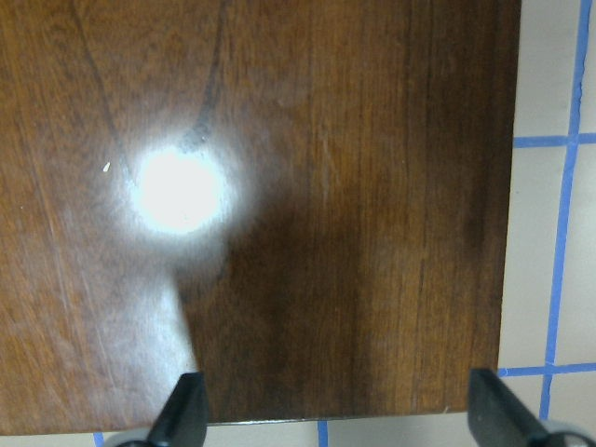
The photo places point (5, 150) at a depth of 181 mm.
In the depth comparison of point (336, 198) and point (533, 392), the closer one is point (336, 198).
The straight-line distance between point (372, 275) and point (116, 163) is 122 mm.
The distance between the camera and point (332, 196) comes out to 189 mm.
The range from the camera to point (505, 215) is 192 mm.
